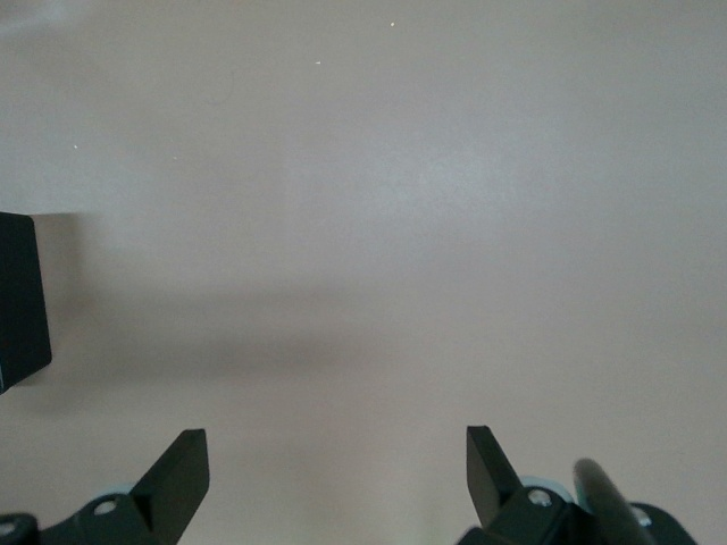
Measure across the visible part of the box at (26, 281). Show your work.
Real span ≈ 22.3 cm
Opposite edges: (26, 216), (26, 377)
Span in pixels = 377 - 216 = 161 px
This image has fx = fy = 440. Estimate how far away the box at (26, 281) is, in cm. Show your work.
Distance from the camera = focal length × real span / span in pixels = 440 × 22.3 / 161 = 60.9 cm
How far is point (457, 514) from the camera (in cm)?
67.7
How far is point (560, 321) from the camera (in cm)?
64.1
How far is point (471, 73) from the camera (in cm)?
60.2
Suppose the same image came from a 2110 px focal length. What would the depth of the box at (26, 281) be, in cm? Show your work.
Distance from the camera = focal length × real span / span in pixels = 2110 × 22.3 / 161 = 292.3 cm
